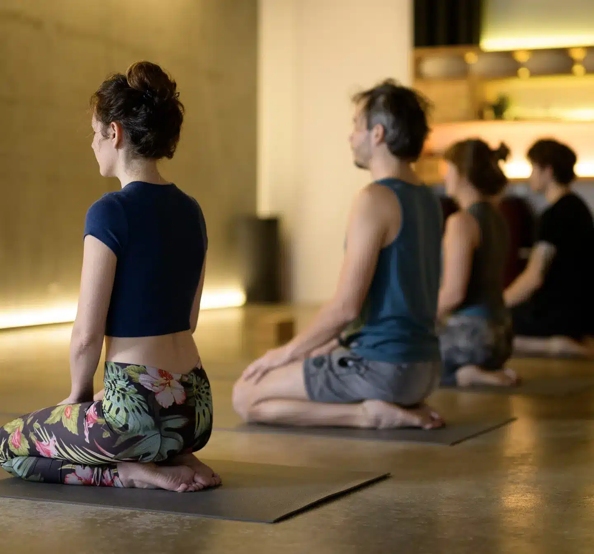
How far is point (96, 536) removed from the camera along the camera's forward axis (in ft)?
5.71

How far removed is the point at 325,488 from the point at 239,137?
6.80 m

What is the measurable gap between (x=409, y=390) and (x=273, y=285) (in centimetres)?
608

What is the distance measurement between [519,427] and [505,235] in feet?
3.50

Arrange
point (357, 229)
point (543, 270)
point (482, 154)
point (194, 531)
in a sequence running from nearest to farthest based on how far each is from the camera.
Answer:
point (194, 531) → point (357, 229) → point (482, 154) → point (543, 270)

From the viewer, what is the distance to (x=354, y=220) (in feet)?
9.25

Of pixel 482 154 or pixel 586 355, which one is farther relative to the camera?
pixel 586 355

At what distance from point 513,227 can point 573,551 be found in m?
5.57

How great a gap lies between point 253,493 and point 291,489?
88mm

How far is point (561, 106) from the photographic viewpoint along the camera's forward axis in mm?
7938

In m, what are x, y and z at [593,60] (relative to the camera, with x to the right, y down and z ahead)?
(2.19, -1.60, 7.57)

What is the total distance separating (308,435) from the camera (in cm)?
285

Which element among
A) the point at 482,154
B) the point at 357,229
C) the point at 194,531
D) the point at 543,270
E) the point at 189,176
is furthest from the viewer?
the point at 189,176

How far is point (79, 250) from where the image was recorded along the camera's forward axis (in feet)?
22.8

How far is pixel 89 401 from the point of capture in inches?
80.9

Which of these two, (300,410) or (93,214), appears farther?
(300,410)

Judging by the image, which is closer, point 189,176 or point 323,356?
point 323,356

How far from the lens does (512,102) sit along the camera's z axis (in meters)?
8.06

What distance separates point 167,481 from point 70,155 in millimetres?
5029

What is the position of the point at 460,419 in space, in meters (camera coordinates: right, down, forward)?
(0.50, 0.43, 3.13)

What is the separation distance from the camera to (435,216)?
292 centimetres

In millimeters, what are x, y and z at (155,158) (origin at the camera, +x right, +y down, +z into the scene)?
(-282, -236, 2045)

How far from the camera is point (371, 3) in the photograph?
8.73 m
